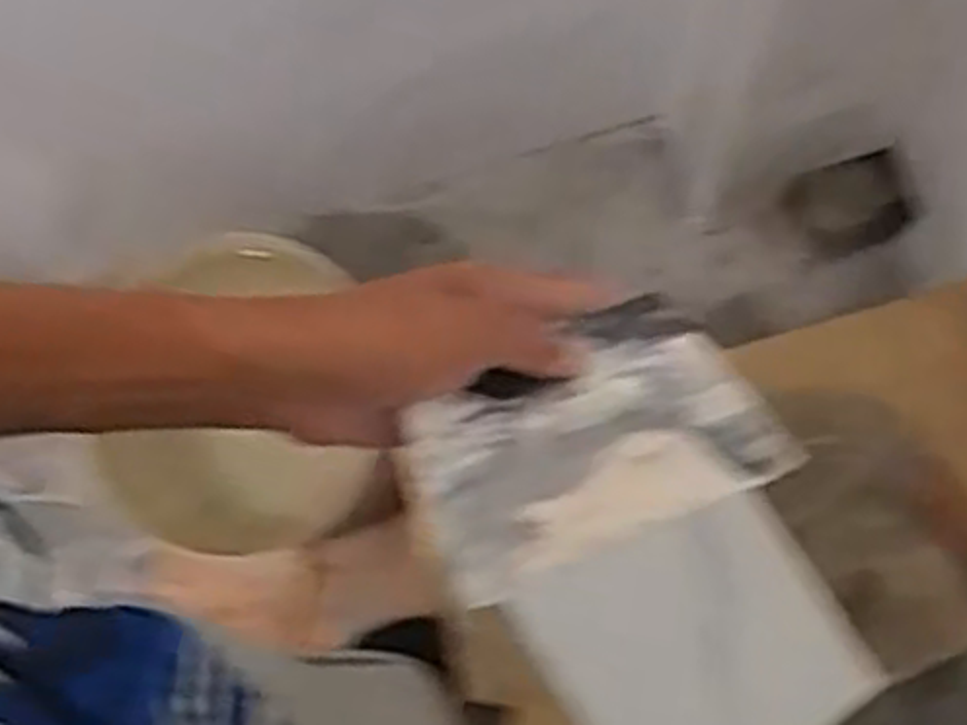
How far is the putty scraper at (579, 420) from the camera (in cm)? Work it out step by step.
Edges: (426, 534), (753, 388)
True size ≈ 14.0 cm
Apparent size = sqrt((753 - 426)^2 + (534 - 388)^2) = 358 px
Focal length ≈ 1270 px
Depth = focal length * true size / apparent size = 1270 * 14.0 / 358 = 49.7 cm
